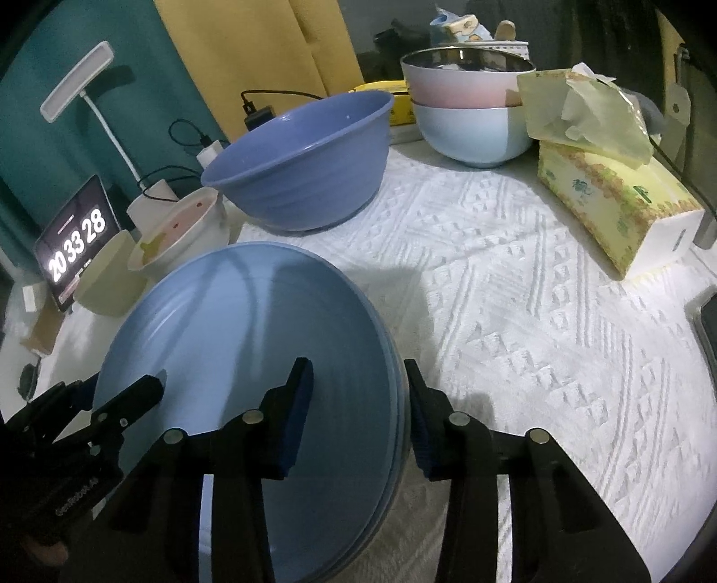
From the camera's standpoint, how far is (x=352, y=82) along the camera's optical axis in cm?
31.0

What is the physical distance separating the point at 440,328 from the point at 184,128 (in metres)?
0.477

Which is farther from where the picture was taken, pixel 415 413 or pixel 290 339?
pixel 290 339

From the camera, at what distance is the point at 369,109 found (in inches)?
7.97

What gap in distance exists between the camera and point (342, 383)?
119 mm

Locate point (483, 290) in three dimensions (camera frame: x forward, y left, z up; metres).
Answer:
(0.142, -0.071, 0.001)

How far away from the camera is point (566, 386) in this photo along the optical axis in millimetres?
94

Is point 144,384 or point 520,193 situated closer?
point 144,384

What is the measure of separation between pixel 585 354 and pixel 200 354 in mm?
222

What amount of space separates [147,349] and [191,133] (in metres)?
0.376

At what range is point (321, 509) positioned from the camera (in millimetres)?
88

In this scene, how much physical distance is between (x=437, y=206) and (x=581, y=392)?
6.42 inches

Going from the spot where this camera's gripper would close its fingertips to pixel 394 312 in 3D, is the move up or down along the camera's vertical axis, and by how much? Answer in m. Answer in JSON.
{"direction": "up", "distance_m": 0.026}

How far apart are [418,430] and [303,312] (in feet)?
0.293

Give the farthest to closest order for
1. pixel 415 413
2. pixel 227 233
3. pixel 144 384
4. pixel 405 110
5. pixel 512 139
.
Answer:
pixel 405 110 → pixel 227 233 → pixel 512 139 → pixel 144 384 → pixel 415 413

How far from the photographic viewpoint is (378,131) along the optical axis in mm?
156

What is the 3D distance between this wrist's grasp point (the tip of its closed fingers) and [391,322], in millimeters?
34

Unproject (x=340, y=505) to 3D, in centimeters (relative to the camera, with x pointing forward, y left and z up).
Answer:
(8.6, 0.6, -8.4)

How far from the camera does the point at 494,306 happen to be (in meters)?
0.134

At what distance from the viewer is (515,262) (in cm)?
14.6

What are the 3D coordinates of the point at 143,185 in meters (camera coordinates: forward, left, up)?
(0.332, 0.353, 0.178)

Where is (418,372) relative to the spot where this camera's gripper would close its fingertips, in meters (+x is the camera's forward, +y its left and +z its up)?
(-0.026, -0.023, 0.005)

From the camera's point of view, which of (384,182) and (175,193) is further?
(175,193)

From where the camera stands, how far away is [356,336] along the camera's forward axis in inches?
4.83

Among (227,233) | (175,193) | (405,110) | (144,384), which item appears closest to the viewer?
(144,384)

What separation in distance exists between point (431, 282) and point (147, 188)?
0.465 metres

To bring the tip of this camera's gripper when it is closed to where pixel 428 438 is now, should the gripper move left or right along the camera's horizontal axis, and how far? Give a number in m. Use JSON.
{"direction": "right", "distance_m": 0.020}
